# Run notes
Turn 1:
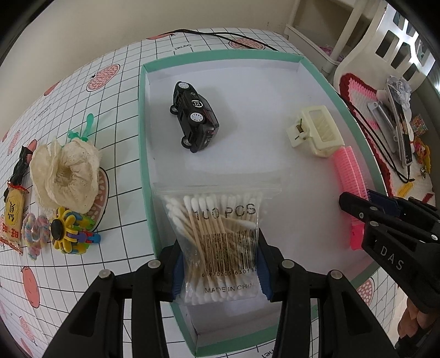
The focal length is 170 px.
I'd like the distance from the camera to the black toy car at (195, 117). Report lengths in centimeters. 13.2 cm.
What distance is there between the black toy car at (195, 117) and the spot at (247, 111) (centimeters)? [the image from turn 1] 8.0 cm.
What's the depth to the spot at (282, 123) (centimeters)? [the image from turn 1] 17.8 cm.
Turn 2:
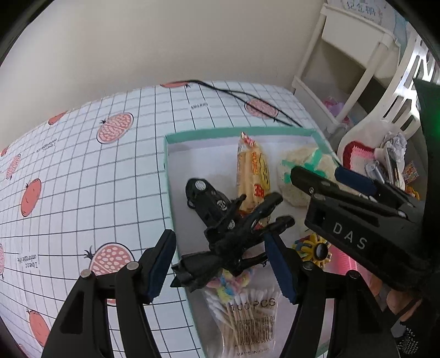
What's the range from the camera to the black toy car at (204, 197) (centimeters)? 15.7 cm.
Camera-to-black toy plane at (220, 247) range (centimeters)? 11.5 cm.
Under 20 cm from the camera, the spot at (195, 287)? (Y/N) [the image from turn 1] Y.
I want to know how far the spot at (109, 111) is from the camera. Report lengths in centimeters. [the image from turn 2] 23.2 cm.
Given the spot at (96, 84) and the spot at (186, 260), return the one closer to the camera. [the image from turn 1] The spot at (186, 260).
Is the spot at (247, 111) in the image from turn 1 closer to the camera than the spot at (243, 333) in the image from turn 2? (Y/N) N.
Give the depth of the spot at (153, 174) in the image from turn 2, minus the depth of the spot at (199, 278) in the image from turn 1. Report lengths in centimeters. 9.5 cm.
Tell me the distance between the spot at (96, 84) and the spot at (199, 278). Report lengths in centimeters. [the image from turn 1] 31.7 cm.
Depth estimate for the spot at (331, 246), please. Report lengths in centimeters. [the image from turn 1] 14.2 cm.
